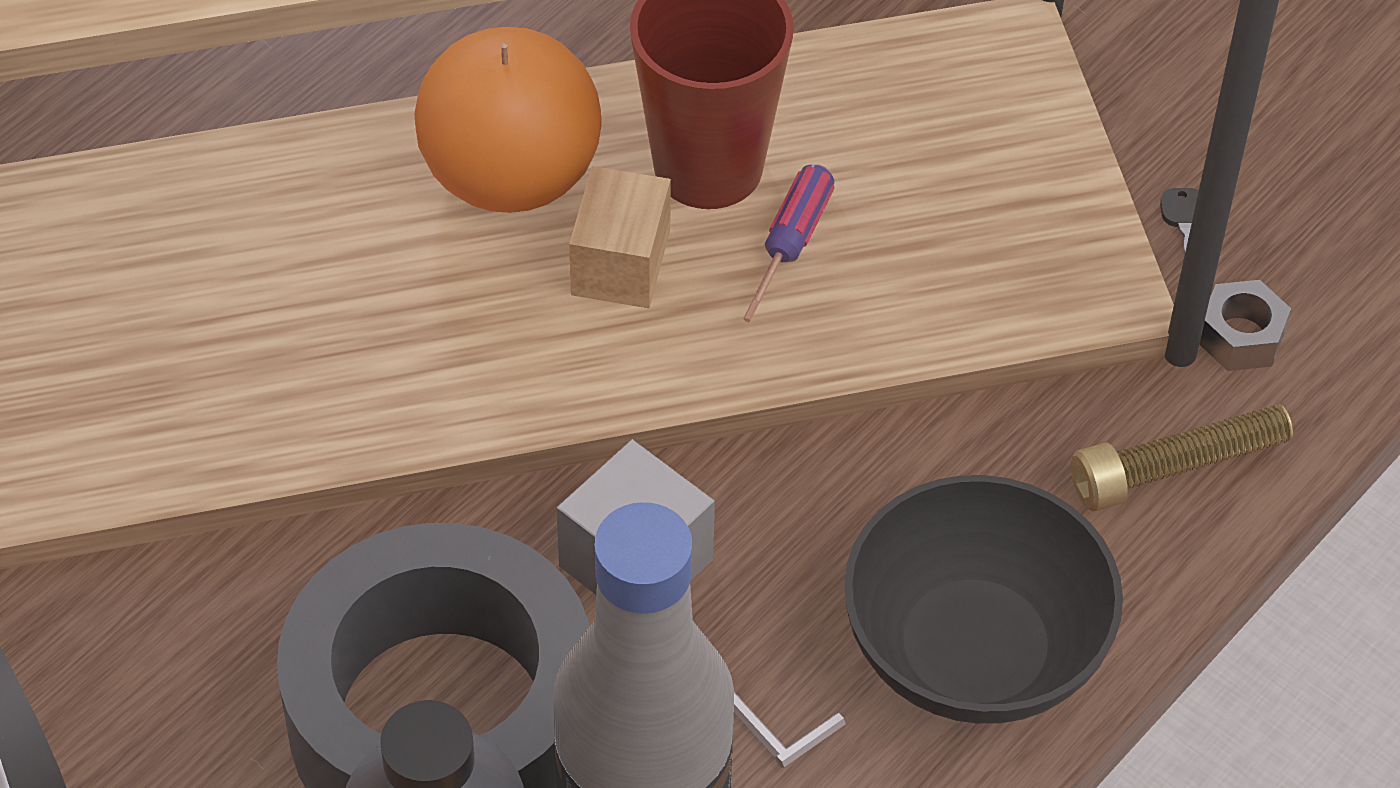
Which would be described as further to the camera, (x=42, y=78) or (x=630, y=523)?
(x=42, y=78)

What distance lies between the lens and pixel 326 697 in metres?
1.18

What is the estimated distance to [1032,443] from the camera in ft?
4.29

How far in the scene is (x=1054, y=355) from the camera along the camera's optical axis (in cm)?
131.5

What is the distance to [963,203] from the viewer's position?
136.0 cm

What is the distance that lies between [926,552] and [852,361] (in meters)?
0.10

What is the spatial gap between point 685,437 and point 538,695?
0.524 feet

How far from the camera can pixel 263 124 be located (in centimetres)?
138.0

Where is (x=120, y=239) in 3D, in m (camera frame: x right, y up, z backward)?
(-0.239, 0.064, -1.343)

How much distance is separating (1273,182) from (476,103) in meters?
0.34

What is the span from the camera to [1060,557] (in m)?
1.25

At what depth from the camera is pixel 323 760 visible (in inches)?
45.95

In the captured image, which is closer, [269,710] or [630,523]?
[630,523]

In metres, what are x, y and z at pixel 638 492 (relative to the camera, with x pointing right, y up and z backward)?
(-0.023, -0.037, -1.240)

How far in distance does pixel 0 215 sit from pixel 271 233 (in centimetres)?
11.3

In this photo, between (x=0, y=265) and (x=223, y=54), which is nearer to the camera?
(x=0, y=265)

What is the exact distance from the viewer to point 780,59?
128.9 centimetres
